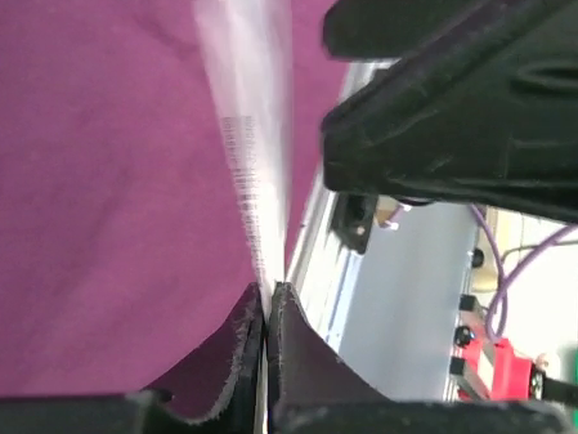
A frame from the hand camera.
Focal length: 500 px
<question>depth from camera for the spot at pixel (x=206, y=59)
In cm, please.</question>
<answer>~31.0 cm</answer>
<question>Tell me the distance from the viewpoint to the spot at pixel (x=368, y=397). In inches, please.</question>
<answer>~1.3 in</answer>
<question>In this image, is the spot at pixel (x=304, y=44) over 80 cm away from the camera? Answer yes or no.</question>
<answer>no</answer>
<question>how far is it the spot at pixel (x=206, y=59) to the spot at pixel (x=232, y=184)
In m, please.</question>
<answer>~0.084 m</answer>
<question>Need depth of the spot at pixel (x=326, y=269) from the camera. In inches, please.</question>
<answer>~18.4 in</answer>
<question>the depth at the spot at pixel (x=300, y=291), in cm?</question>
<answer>~43.1 cm</answer>
